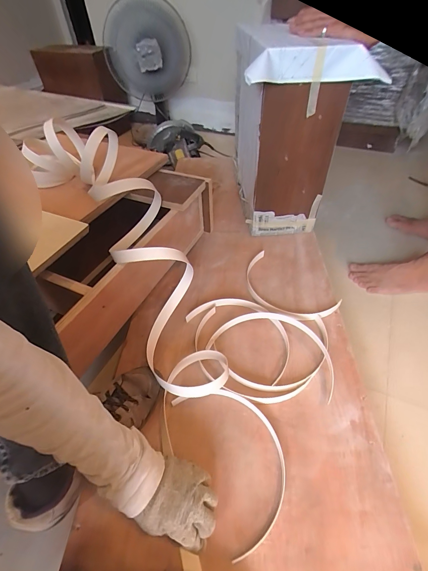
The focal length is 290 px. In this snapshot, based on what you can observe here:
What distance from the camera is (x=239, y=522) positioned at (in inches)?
16.23

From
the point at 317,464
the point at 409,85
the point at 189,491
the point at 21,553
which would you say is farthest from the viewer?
the point at 409,85

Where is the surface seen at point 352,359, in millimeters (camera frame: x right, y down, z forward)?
(281, 149, 582)

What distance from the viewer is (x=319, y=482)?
17.31 inches

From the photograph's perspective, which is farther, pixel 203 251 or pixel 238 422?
pixel 203 251

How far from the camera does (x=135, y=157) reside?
2.622ft

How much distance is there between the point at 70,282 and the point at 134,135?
161.0cm

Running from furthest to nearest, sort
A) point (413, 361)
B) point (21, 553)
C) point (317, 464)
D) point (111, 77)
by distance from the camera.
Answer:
point (111, 77) → point (413, 361) → point (21, 553) → point (317, 464)

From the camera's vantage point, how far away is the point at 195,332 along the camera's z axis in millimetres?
638

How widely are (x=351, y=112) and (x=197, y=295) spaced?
1.30m

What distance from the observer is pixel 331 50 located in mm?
537

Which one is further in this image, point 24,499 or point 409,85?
point 409,85

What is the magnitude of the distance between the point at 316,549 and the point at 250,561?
0.299ft

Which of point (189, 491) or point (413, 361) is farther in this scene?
point (413, 361)

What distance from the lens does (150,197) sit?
649mm

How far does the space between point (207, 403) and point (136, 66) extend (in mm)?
1502

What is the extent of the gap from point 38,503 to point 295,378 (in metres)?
0.44

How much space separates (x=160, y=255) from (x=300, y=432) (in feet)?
1.28

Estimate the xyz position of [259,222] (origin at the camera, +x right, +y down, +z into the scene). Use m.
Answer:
(0.128, -0.177, 0.810)

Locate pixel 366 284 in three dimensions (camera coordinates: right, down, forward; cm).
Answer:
(44.9, -0.2, 84.7)

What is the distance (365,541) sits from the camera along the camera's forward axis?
39.3 centimetres

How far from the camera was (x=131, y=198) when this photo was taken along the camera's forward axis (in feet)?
2.24

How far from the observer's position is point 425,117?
1263mm
